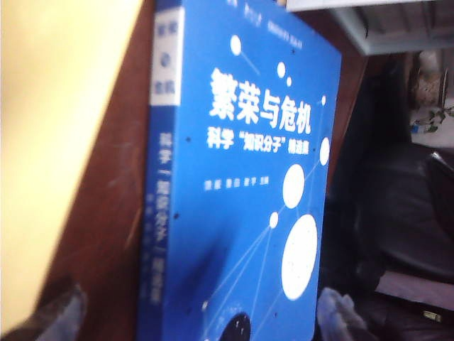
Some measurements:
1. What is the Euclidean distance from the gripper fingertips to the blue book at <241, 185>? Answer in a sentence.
Right now, the blue book at <241, 185> is 6.6 centimetres from the gripper tips.
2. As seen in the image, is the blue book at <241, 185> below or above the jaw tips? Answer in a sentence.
The blue book at <241, 185> appears above the jaw tips in the image.
